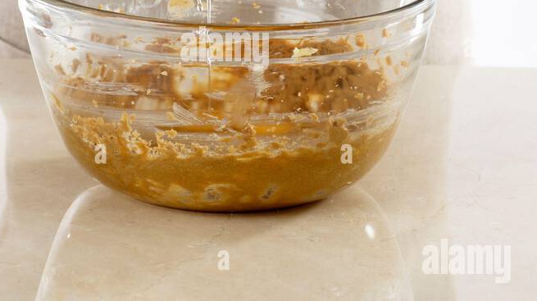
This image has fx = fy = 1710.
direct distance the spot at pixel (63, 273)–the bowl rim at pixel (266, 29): 182mm
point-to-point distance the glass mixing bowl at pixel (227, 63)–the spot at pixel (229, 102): 24mm
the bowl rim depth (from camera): 966mm
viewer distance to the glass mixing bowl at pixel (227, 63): 985mm
